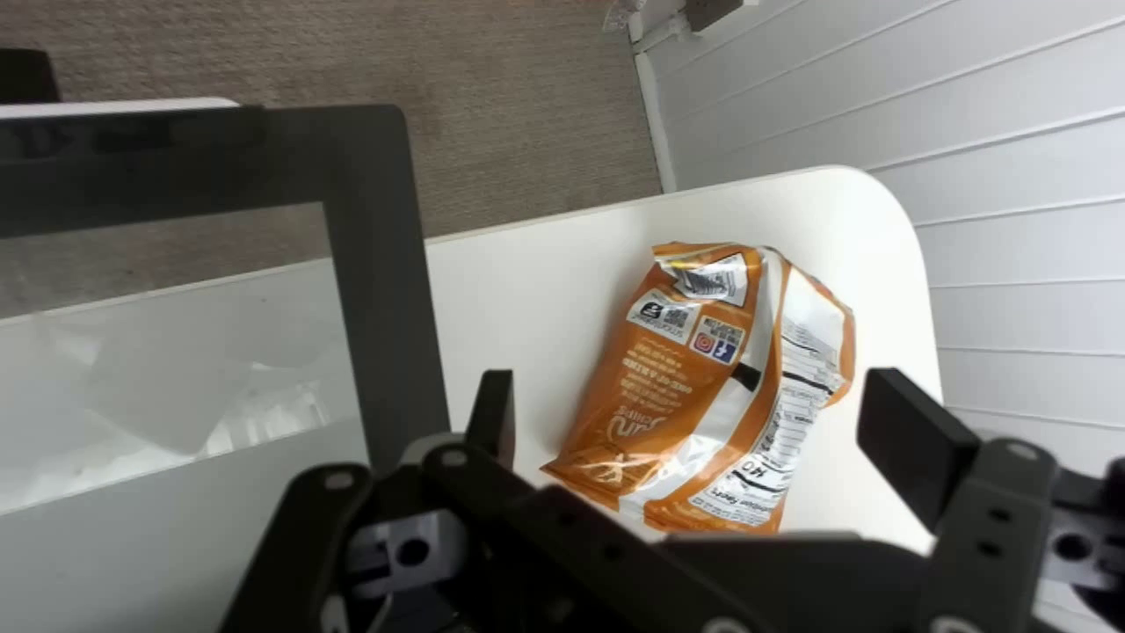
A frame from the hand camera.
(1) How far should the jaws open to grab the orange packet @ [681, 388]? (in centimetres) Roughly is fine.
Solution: 10
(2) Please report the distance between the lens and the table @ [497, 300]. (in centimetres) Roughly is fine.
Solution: 27
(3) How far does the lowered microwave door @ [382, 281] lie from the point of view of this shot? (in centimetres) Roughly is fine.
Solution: 19
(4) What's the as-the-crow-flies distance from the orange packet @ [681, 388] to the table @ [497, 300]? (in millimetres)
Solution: 89
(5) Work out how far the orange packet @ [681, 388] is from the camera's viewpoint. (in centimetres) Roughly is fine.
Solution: 28
